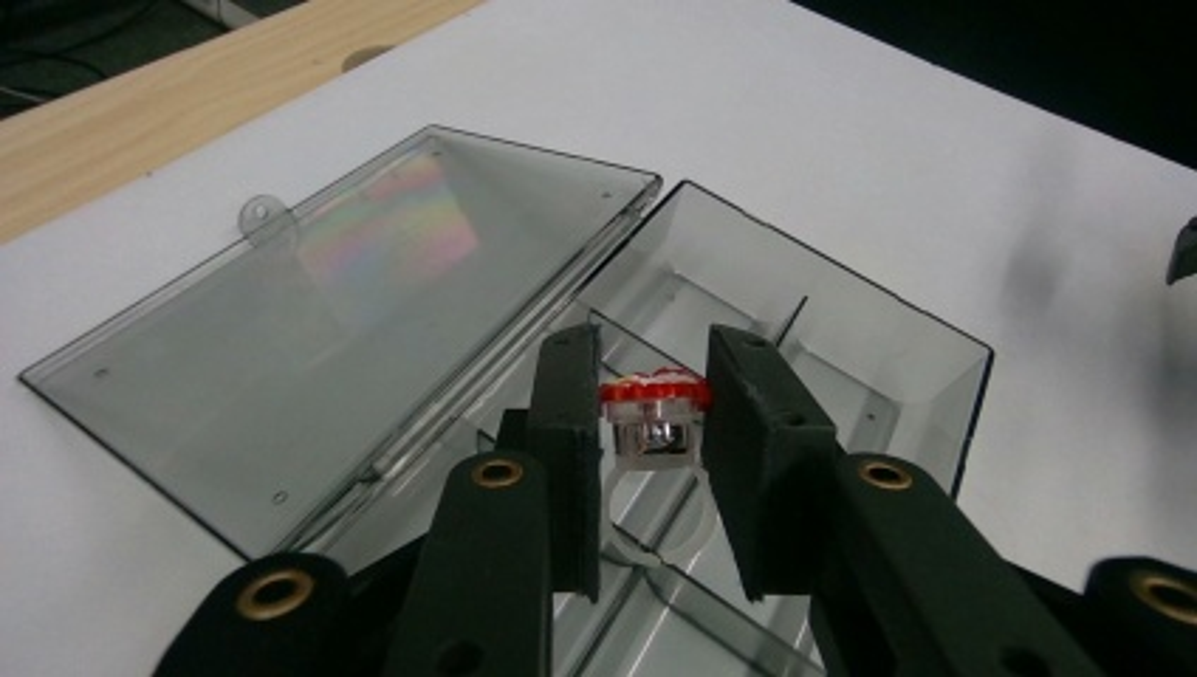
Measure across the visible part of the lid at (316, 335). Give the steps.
True size ≈ 18.5 cm
Endpoints: (138, 470), (557, 154)
Size in the image = √((557 - 138)² + (470 - 154)²) = 525 px
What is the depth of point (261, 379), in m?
0.20
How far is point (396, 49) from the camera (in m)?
0.33
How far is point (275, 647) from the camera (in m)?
0.05
